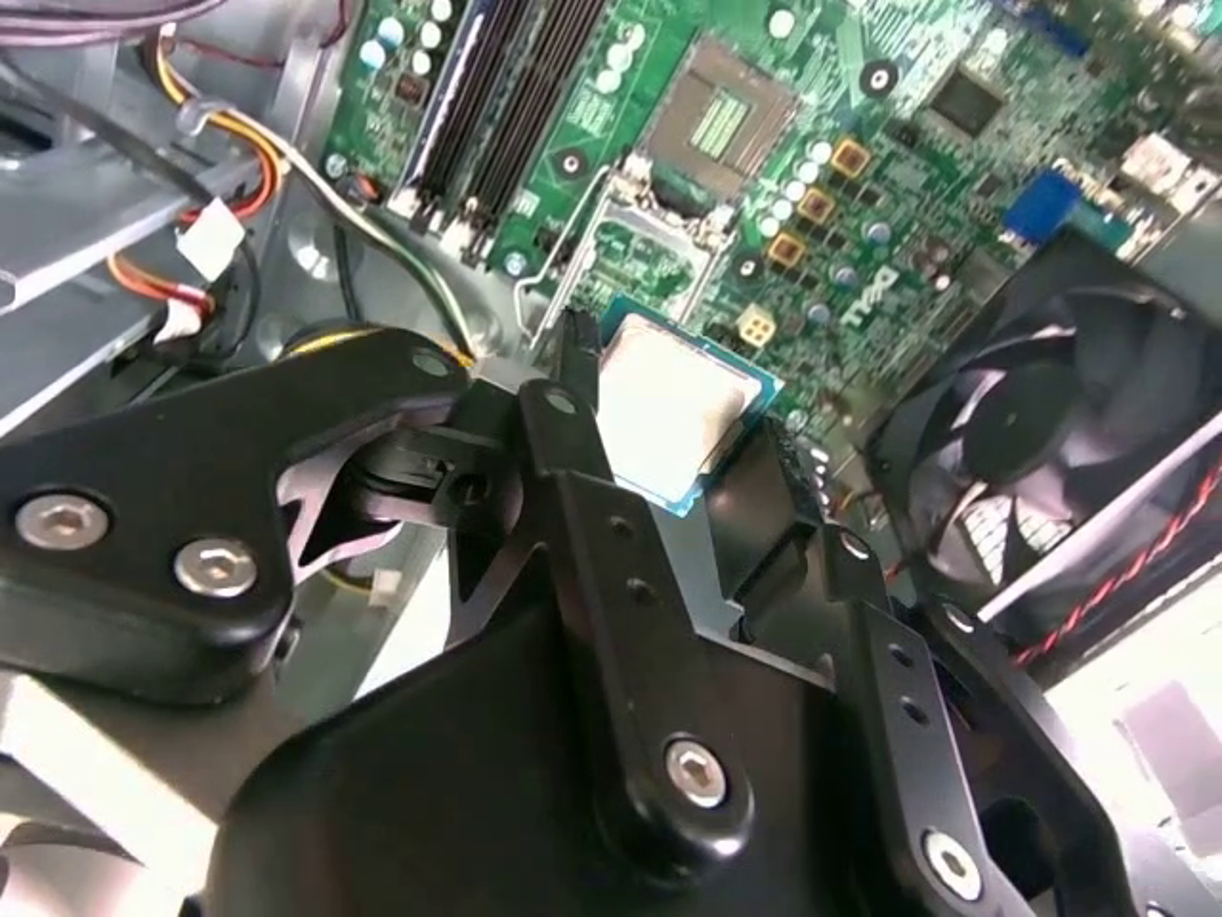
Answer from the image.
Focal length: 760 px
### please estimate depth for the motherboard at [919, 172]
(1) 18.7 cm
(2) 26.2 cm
(2) 26.2 cm

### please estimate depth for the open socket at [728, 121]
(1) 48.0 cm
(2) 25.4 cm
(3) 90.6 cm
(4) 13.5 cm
(2) 25.4 cm

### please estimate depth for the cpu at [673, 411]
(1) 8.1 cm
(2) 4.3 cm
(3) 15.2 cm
(3) 15.2 cm

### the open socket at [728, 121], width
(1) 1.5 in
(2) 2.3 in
(1) 1.5 in

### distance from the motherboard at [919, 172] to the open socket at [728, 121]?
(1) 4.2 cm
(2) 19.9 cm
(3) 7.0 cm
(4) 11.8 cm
(3) 7.0 cm

